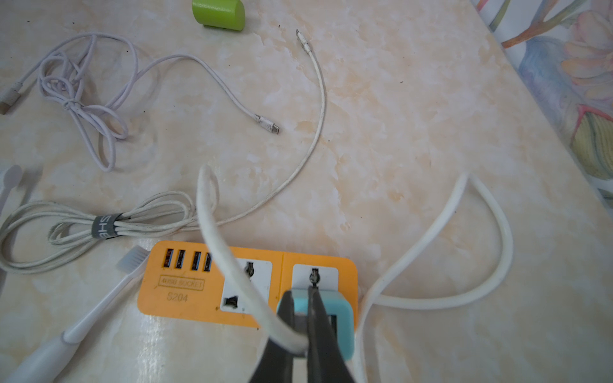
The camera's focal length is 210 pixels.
How far must you still advance to be level with the green cylinder at 222,13, in centimetres? Number only.
25.3

Along the approach direction, how far is the orange power strip at 186,290 past the fingertips, in centimetres? Number only.
4.1

Report the horizontal and vertical correction that brings the gripper in line with the green cylinder at 222,13. Use centimetres. Number only. Positive means left and down.
[9.6, -14.4]

Quick one: lateral offset from the jaws to the orange power strip at 186,290, in centimetres? Number only. Count left as positive.
8.1

